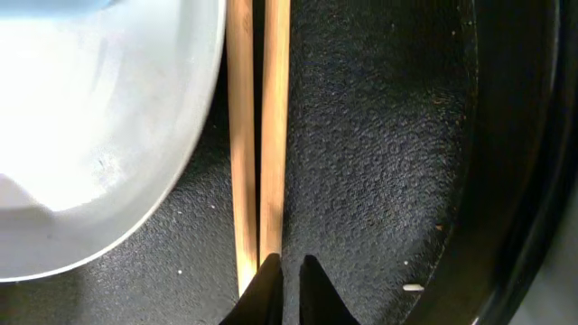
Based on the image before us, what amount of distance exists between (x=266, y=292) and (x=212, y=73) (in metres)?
0.064

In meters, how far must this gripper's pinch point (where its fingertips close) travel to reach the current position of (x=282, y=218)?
0.018

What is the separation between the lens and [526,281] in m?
0.105

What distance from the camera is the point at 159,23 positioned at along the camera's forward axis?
8.9cm

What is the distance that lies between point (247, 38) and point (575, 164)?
109 mm

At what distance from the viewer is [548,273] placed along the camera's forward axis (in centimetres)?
10.3

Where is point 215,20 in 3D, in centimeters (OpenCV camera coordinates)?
(-2.1, -4.1, 8.6)

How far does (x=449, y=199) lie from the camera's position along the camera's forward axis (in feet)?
0.327

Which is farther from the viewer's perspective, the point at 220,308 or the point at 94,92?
the point at 220,308

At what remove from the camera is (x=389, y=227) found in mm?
105

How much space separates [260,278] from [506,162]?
8.7 centimetres

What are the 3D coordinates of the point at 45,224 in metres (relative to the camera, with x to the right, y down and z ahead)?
(-0.092, 0.024, 0.110)

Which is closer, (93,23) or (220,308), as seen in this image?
(93,23)

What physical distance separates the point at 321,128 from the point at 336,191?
23 mm

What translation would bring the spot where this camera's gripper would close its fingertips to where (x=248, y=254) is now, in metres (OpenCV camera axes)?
(-0.014, 0.000, 0.014)

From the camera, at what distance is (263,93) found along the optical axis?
0.309 feet

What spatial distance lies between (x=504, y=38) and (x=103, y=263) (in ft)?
0.545

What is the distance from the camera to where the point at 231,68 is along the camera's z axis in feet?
0.296

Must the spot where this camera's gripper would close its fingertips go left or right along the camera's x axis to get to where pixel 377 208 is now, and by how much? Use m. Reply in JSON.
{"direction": "right", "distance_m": 0.033}

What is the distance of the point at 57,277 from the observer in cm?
12.7

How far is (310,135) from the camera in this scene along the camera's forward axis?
9.8 cm

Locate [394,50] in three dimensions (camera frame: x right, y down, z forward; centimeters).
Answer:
(3.3, -3.4, 8.8)

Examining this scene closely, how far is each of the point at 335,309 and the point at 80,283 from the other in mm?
122

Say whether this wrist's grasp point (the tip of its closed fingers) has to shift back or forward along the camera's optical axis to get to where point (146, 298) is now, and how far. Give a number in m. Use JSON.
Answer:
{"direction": "forward", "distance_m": 0.031}

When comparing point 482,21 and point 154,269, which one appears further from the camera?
point 154,269
